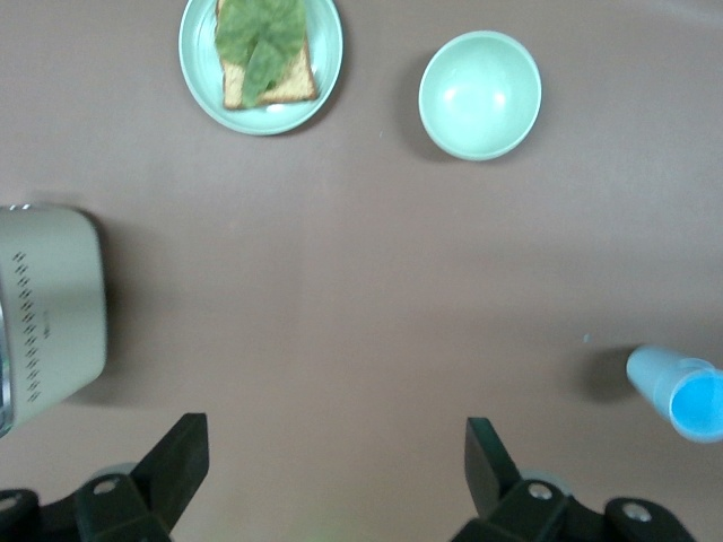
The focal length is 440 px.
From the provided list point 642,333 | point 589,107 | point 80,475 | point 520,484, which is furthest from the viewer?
point 80,475

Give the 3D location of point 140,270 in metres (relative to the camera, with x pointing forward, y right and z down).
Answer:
(0.601, -0.310, -0.007)

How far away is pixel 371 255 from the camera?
58.0 cm

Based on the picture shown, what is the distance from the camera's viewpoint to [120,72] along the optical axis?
0.555 meters

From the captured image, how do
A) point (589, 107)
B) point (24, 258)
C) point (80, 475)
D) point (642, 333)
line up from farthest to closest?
point (80, 475) > point (642, 333) > point (589, 107) > point (24, 258)

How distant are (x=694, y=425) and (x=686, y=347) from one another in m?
0.133

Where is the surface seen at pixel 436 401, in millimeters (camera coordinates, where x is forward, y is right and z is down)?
(612, 100, 176)

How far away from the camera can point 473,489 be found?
0.138m

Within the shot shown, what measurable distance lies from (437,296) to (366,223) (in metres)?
0.136

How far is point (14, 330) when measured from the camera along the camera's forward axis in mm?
452

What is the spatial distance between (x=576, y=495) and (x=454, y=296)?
0.346 meters

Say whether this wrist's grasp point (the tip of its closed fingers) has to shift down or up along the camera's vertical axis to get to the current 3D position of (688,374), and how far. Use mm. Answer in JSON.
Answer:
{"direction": "down", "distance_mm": 47}

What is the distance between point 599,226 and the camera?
556mm

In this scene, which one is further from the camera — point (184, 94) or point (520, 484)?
point (184, 94)

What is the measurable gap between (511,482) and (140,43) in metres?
0.642

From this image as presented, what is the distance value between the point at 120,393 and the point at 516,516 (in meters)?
0.680

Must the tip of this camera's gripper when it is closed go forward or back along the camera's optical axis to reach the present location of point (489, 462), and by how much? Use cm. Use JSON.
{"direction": "back", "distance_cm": 4.4}

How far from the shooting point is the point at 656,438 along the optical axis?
1.981 feet

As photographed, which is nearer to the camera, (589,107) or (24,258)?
(24,258)

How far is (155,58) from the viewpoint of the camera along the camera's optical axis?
0.549 metres

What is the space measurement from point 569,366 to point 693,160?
0.980ft

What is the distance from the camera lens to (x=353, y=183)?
22.20 inches

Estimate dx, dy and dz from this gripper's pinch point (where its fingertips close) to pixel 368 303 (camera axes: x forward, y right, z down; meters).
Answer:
(0.427, 0.015, -0.025)

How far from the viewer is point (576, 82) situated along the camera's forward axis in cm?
52.6

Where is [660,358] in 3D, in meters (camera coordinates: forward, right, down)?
(0.536, 0.364, 0.102)

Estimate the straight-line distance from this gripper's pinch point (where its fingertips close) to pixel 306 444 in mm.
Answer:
511

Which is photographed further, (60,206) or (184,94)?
(60,206)
